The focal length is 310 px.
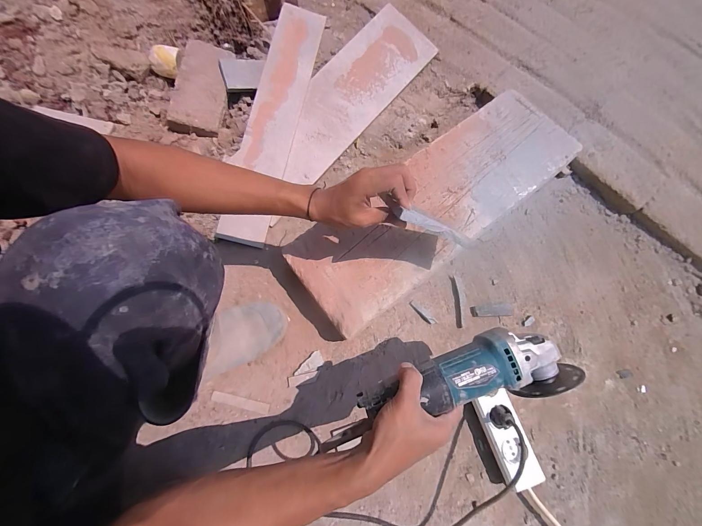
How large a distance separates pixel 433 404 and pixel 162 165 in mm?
417

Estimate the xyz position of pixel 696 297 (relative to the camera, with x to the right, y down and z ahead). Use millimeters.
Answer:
(702, 70, 620)

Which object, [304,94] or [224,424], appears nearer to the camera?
[224,424]

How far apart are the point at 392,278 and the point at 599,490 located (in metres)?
0.51

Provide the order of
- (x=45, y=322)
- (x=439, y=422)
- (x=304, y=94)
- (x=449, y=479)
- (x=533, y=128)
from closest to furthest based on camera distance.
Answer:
1. (x=45, y=322)
2. (x=439, y=422)
3. (x=449, y=479)
4. (x=533, y=128)
5. (x=304, y=94)

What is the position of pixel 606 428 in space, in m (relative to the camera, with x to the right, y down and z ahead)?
(0.457, 0.297, 0.546)

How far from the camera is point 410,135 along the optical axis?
0.72m

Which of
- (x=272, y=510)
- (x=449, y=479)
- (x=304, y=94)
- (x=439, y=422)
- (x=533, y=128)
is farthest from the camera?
(x=304, y=94)

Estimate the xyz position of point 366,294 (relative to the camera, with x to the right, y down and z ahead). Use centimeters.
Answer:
(2.6, 5.4, 52.1)

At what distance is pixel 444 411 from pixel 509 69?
804 mm

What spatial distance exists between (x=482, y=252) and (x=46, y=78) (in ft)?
3.25

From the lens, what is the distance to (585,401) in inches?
22.04

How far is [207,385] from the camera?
1.865 ft

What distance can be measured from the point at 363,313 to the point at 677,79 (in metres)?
0.94

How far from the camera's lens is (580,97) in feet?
2.32

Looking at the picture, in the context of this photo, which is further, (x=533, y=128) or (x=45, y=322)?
(x=533, y=128)

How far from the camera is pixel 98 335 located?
0.552 feet

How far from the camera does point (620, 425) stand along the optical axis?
0.55 metres

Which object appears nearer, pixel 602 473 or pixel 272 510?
pixel 272 510

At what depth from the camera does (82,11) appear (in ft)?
2.21

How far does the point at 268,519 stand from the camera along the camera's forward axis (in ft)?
0.92

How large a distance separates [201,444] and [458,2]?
1.19 metres

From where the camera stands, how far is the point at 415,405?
0.33 m
